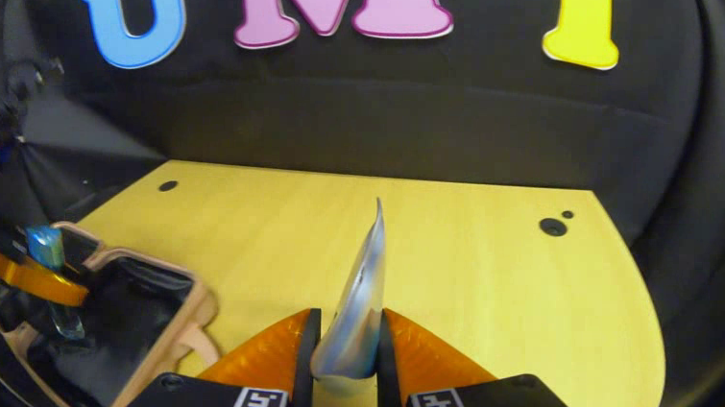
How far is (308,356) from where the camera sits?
0.098m

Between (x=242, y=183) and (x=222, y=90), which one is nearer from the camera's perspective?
(x=222, y=90)

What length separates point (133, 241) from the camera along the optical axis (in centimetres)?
49.6

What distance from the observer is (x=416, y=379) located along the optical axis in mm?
82

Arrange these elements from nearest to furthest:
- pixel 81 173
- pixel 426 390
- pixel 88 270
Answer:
pixel 426 390
pixel 88 270
pixel 81 173

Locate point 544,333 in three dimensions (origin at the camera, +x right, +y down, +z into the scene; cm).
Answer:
(24.0, 19.8, 31.6)

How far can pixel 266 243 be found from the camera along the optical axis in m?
0.499

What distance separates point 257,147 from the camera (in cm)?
64.2

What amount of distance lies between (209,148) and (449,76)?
573 mm

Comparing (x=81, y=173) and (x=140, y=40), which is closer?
(x=140, y=40)

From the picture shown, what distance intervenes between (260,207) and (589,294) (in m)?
0.610

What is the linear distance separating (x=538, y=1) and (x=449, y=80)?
0.753ft

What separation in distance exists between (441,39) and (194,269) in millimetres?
585

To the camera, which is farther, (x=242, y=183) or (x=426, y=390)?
(x=242, y=183)

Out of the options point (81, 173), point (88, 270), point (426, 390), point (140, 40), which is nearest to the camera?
point (426, 390)

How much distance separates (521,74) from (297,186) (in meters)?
0.506

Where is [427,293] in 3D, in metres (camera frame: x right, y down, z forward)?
(0.090, 0.141, 0.400)

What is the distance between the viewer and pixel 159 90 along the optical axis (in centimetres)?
54.0

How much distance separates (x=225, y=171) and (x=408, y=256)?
0.521 metres

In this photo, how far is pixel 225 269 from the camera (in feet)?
1.470

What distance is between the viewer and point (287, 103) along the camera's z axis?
1.772 feet

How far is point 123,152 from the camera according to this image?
0.695 metres

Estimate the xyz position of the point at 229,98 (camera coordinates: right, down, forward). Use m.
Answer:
(-0.270, -0.239, 0.545)
